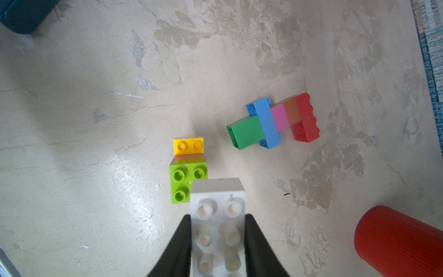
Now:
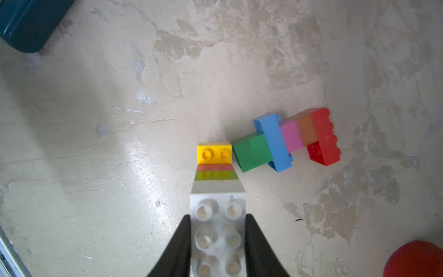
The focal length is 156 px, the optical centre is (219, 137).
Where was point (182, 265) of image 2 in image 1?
on the gripper
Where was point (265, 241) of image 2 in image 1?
on the gripper
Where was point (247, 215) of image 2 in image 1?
on the gripper
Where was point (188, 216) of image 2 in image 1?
on the gripper
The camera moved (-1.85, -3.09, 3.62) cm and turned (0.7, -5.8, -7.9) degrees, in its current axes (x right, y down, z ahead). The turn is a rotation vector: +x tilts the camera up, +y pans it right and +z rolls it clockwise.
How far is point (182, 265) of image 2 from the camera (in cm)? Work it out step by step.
Same point in image 1: it moves with the camera, so can't triangulate
Depth by eye ≈ 6.9 cm
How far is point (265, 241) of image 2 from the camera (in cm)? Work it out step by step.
Same point in image 1: it moves with the camera, so can't triangulate
Depth by eye ≈ 7.3 cm
